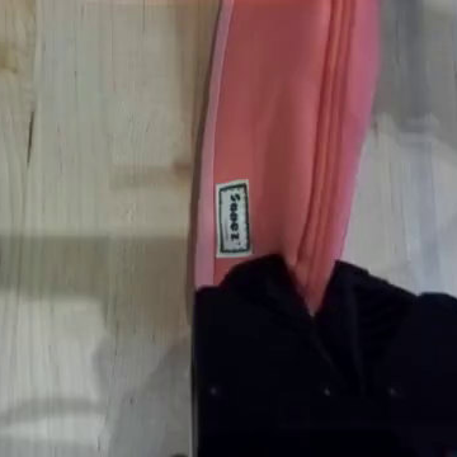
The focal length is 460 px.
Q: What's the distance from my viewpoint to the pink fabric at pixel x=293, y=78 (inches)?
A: 7.6in
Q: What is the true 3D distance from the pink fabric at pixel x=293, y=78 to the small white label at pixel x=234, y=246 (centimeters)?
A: 7.5cm
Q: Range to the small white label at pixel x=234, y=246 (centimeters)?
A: 20.2cm
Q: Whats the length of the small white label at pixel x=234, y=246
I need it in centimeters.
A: 3.4cm
